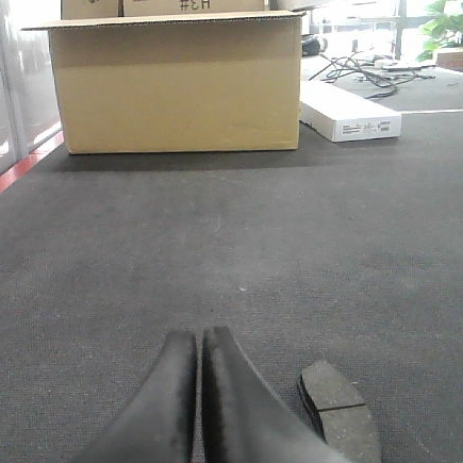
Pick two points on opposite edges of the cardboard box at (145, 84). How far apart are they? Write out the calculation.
True span ≈ 45.6 cm
Endpoints: (56, 88), (299, 79)
Apparent span = √((299 - 56)² + (88 - 79)²) = 243 px
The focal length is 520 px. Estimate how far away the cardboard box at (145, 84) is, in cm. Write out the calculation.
Distance from the camera = focal length × true span / apparent span = 520 × 45.6 / 243 = 97.6 cm
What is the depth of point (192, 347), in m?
0.10
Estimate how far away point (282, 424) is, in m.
0.08
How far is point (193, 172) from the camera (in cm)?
91.1
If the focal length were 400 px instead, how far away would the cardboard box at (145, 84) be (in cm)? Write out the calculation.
Distance from the camera = focal length × true span / apparent span = 400 × 45.6 / 243 = 75.1 cm
